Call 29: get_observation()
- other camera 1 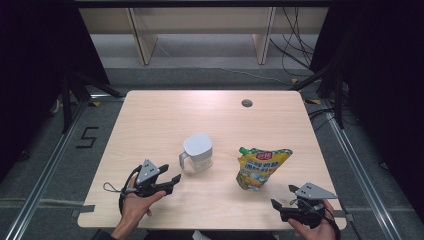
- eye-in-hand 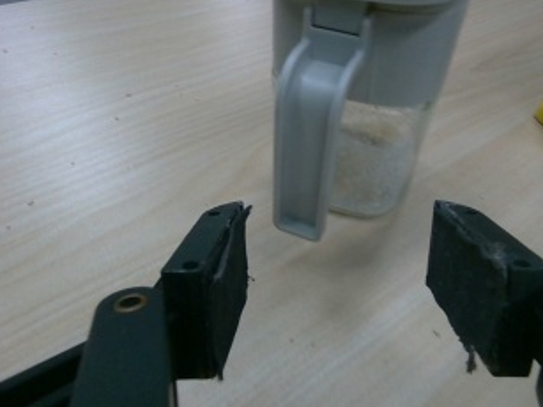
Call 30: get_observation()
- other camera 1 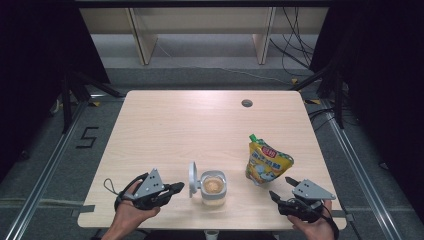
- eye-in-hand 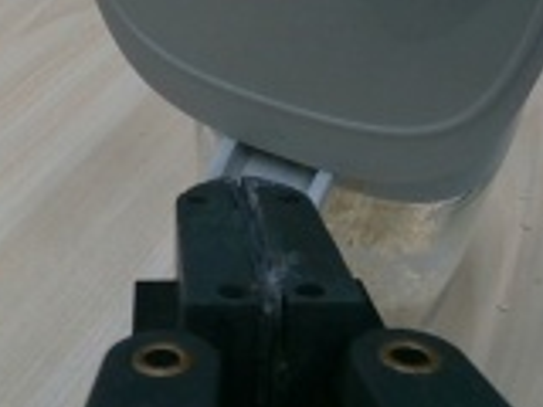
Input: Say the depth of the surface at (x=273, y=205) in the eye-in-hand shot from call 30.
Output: 0.113m
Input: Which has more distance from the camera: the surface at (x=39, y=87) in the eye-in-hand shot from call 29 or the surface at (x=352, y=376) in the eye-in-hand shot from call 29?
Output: the surface at (x=39, y=87) in the eye-in-hand shot from call 29
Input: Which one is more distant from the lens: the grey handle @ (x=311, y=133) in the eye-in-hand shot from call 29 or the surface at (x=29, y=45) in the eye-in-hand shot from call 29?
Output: the surface at (x=29, y=45) in the eye-in-hand shot from call 29
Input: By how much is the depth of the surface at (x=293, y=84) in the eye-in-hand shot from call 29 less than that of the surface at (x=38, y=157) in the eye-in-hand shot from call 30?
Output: 0.129m
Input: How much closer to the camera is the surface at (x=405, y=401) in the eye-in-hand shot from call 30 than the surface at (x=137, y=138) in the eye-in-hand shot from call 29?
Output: 0.177m
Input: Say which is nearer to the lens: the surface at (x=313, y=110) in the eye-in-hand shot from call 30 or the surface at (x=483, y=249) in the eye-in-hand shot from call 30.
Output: the surface at (x=313, y=110) in the eye-in-hand shot from call 30
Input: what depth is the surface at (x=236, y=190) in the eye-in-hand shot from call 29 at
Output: 0.214m
